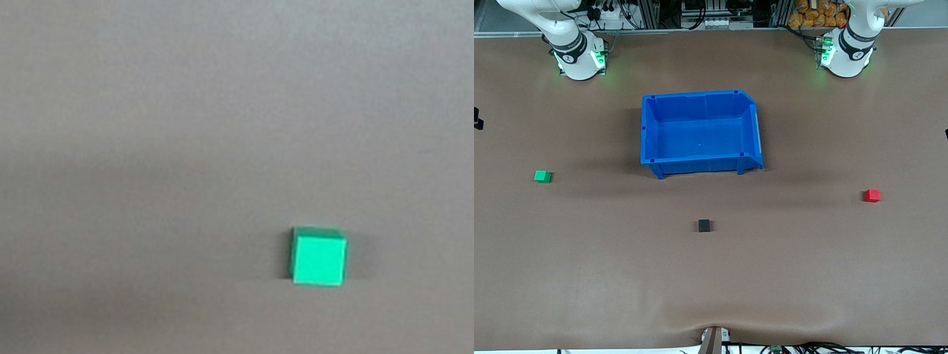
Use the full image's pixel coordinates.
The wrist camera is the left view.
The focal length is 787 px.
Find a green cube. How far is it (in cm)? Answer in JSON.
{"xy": [320, 257], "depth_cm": 56.4}
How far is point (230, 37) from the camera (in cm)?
55.6
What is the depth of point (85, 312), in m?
0.61
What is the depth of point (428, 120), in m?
0.57
